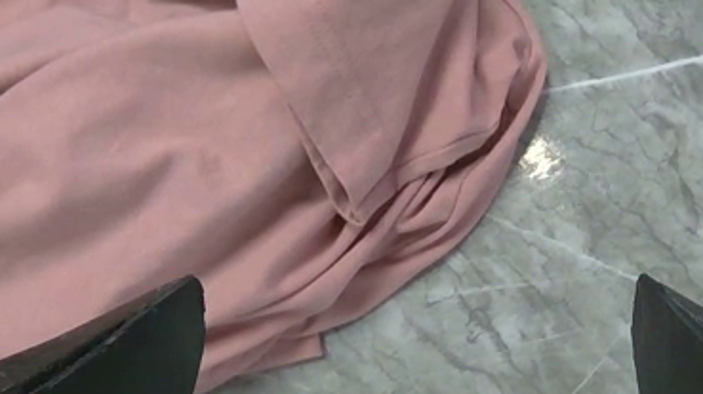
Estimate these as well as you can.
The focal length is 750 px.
**Question:** Does the pink fabric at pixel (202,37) lie closer than 0.36 m to the tips of the claw? Answer yes or no.
**Answer:** Yes

